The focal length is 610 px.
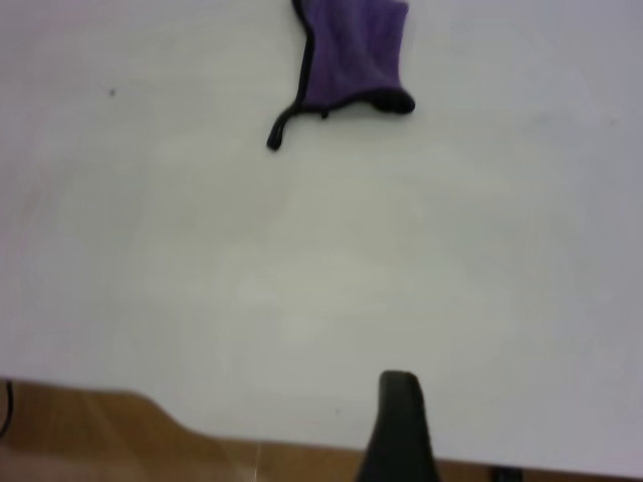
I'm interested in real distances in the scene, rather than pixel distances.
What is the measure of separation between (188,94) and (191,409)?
0.871ft

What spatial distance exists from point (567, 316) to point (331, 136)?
0.781 feet

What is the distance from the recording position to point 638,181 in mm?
512

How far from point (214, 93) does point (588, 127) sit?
323 mm

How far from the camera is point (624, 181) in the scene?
0.512 meters

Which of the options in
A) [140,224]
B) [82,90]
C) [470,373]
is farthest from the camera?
[82,90]

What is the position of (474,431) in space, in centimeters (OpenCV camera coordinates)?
(11.4, 13.3, 44.1)

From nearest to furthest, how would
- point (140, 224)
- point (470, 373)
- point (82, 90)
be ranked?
point (470, 373) → point (140, 224) → point (82, 90)

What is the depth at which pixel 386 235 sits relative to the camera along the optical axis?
0.492 meters

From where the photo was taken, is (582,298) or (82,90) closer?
(582,298)

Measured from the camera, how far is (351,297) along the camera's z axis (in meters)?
0.474

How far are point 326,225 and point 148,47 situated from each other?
0.231 meters

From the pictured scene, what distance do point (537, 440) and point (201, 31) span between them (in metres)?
0.438

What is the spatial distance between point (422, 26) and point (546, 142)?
15.4 cm

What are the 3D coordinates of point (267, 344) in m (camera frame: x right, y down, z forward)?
(-0.036, 0.075, 0.460)

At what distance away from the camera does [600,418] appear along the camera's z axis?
0.446 m

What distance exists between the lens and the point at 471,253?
1.601ft

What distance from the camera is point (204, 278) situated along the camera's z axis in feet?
1.566

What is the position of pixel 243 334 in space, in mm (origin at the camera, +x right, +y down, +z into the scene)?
(-55, 67, 463)

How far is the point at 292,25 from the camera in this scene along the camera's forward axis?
0.559 m

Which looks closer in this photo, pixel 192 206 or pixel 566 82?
pixel 192 206

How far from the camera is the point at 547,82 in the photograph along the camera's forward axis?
543mm

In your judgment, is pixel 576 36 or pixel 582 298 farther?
pixel 576 36
